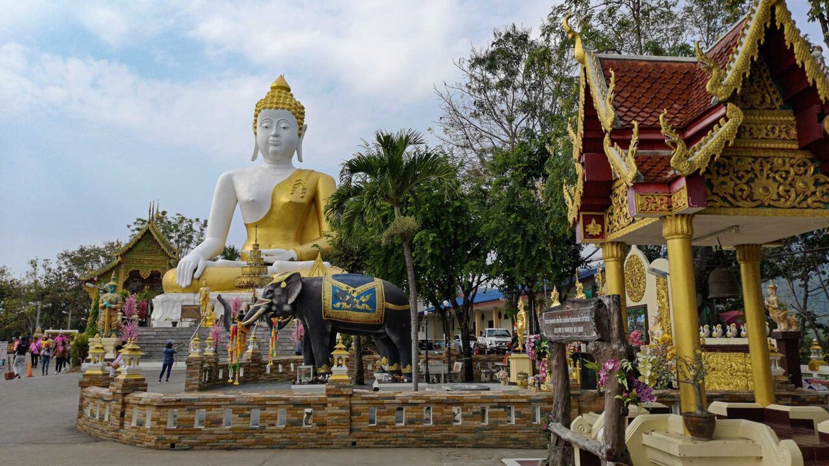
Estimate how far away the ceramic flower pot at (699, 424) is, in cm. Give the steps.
Edges: (682, 419), (716, 419)
Actual size ≈ 31.6 cm
Apparent size = 716 - 682 = 34 px
Focal length ≈ 580 px
Depth = focal length × actual size / apparent size = 580 × 31.6 / 34 = 539.1 cm
